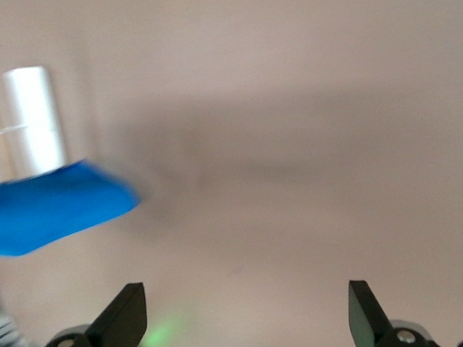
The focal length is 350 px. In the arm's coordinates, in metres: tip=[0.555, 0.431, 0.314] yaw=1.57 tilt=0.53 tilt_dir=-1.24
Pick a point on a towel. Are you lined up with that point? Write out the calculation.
Towel: at (49, 205)
Going straight down, the gripper lands at: (382, 147)
Offset right in the image ≈ -0.421 m
Offset up in the image ≈ -0.090 m
Image right, in the arm's axes = (cos(yaw), sin(yaw)) = (cos(1.57), sin(1.57)) = (0.001, 1.000)
Image up, in the arm's axes = (-sin(yaw), cos(yaw)) = (-1.000, 0.001)
Move = offset right × image right + offset up × image up = -0.421 × (0.001, 1.000) + (-0.090) × (-1.000, 0.001) = (0.090, -0.421) m
New position = tip + move = (0.555, 0.431) + (0.090, -0.421) = (0.645, 0.010) m
Length of the move = √(0.090² + (-0.421)²) = 0.431 m
Lined up (within 0.02 m)? 0.431 ≥ 0.02, so no
